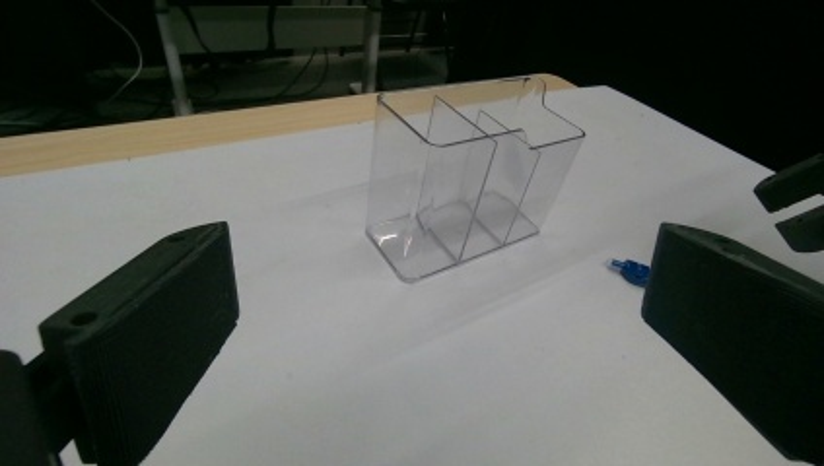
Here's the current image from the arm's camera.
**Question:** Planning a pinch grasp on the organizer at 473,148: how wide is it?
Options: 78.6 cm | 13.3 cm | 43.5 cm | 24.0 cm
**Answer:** 13.3 cm

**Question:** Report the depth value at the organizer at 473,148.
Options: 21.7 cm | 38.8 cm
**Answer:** 21.7 cm

